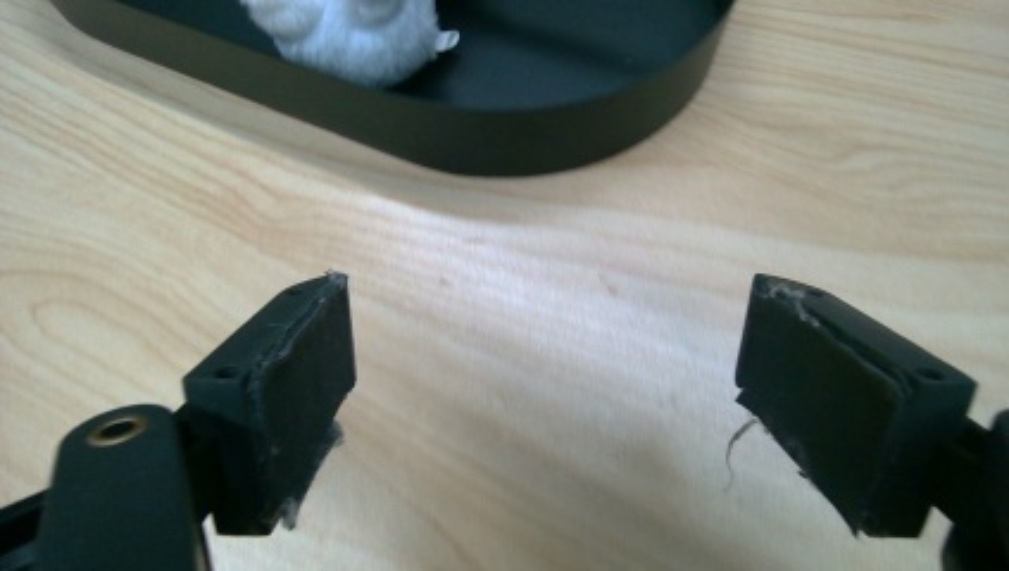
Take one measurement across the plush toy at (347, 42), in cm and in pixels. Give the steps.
Real span ≈ 5.7 cm
Edges: (277, 42), (455, 42)
Span in pixels = 455 - 277 = 178 px
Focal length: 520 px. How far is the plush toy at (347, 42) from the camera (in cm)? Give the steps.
Distance = focal length * real span / span in pixels = 520 * 5.7 / 178 = 16.7 cm
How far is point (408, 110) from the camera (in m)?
0.144
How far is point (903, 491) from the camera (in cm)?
6.7
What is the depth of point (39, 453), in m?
0.132
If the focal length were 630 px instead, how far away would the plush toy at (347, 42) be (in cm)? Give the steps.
Distance = focal length * real span / span in pixels = 630 * 5.7 / 178 = 20.2 cm
